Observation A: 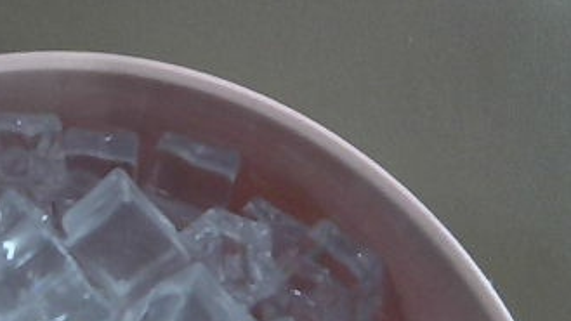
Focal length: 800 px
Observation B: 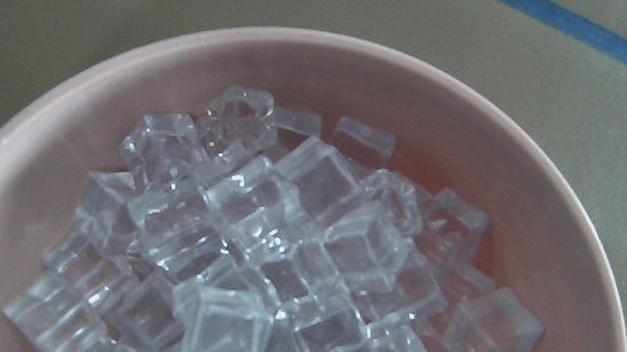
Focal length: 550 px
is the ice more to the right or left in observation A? left
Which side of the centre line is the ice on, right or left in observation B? left
